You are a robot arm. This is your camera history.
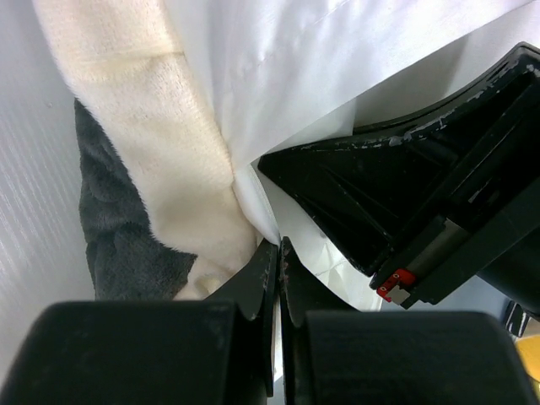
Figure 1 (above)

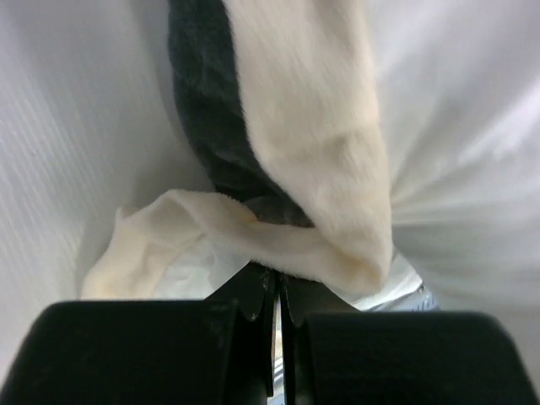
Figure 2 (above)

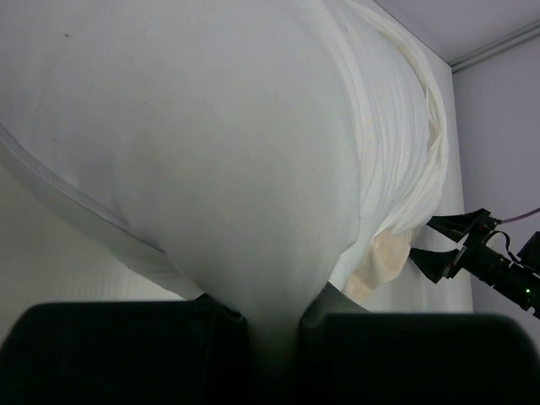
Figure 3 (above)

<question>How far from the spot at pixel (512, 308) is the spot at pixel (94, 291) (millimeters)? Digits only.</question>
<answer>893</answer>
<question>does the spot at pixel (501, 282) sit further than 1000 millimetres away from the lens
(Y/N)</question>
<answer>N</answer>
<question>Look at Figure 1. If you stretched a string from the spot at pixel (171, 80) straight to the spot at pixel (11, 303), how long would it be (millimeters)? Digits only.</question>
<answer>176</answer>
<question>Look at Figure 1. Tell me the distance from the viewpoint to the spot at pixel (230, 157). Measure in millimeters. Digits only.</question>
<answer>141</answer>
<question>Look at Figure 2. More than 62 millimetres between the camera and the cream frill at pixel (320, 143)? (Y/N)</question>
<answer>Y</answer>
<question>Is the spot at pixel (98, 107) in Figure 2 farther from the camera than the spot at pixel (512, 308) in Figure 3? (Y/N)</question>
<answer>N</answer>
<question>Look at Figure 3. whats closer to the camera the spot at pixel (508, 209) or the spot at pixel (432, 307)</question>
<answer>spot at pixel (432, 307)</answer>
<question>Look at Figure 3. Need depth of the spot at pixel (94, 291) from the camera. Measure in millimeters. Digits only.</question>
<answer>324</answer>
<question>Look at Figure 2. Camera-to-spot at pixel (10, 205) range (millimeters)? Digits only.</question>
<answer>158</answer>
